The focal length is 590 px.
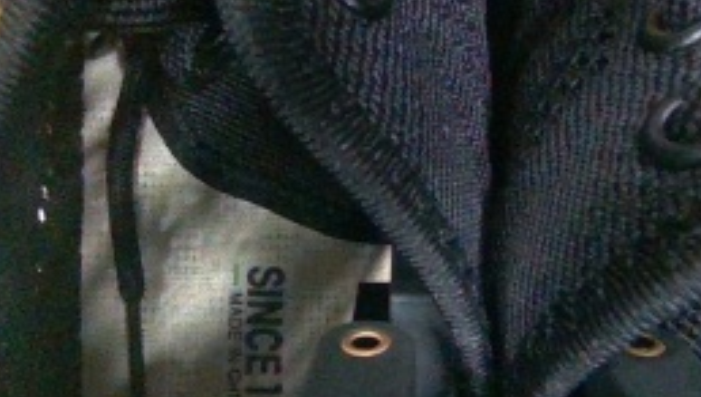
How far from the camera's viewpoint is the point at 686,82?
0.069m

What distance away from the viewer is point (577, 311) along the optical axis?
0.070 m

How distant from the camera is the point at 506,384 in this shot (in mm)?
75

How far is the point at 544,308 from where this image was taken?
0.243 ft

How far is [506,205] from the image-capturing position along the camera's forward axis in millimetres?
86

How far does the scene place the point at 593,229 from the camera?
0.072 meters

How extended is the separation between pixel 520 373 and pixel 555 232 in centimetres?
1.9

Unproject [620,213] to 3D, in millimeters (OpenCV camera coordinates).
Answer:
(34, 2, 71)

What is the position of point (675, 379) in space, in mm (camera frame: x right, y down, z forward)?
(37, 21, 62)

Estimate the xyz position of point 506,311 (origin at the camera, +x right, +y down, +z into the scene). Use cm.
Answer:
(2.2, 1.6, 7.9)

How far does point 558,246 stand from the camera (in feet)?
0.248

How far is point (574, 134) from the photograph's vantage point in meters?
0.079

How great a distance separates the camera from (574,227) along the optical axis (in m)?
0.074
